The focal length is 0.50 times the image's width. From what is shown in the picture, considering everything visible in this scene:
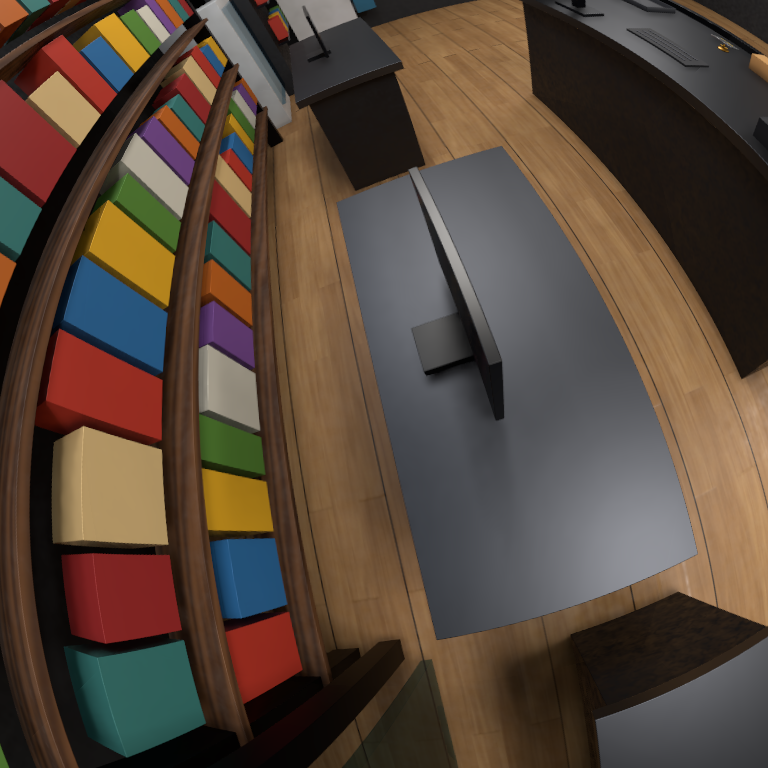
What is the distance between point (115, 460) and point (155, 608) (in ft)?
1.115

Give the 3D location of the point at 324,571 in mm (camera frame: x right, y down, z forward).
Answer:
(-271, 855, 1600)

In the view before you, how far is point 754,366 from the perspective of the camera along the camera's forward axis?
1.139 meters

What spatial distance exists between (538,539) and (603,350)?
1.460 feet

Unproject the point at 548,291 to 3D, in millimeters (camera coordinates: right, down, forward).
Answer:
(405, -228, 871)

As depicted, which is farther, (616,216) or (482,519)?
(616,216)

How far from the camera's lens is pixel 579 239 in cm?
174.5

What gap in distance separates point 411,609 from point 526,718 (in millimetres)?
740

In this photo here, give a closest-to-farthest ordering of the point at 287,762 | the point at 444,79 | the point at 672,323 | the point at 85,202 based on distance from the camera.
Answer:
the point at 287,762
the point at 85,202
the point at 672,323
the point at 444,79

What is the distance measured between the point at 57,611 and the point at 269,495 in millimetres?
1098

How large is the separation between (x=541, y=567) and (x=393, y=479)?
1011mm

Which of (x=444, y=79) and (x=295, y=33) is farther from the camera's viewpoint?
(x=295, y=33)

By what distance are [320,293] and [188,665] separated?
188.6cm

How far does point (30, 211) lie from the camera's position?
0.552 m

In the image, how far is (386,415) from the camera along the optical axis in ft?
2.941

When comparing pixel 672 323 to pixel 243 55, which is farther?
pixel 243 55

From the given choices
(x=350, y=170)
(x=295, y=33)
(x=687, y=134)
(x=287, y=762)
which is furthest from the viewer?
(x=295, y=33)

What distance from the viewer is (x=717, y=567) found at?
1062mm

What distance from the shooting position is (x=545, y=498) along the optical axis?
28.61 inches

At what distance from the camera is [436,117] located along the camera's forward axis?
2407mm

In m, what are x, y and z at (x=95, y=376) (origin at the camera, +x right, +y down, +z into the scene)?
(-0.653, -0.017, 0.702)

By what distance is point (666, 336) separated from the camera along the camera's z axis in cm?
145.3

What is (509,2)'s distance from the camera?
10.040 feet
